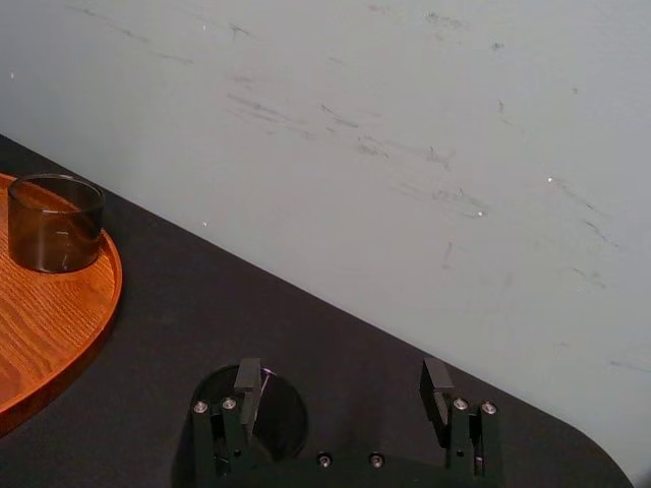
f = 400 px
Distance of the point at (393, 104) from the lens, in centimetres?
The camera is 36.3 centimetres from the point at (393, 104).
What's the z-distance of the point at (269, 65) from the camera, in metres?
It's 0.384 metres away.
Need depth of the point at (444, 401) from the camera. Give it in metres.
Depth: 0.156 metres.
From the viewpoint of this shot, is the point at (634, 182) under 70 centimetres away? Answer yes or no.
Yes
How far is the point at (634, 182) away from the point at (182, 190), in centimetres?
About 44.1 centimetres.
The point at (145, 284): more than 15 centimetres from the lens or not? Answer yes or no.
Yes
